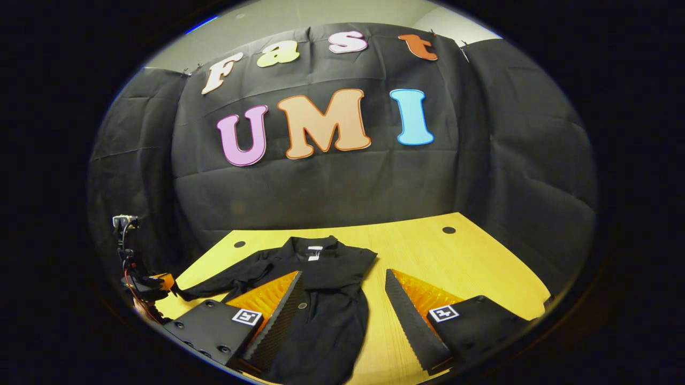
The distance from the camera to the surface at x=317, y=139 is 647 mm.
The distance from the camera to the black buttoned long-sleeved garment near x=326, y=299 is 325 mm.
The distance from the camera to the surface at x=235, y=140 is 655 mm.
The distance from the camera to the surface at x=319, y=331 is 236 mm.
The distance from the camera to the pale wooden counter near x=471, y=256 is 382 mm.
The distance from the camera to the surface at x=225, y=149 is 665 mm.
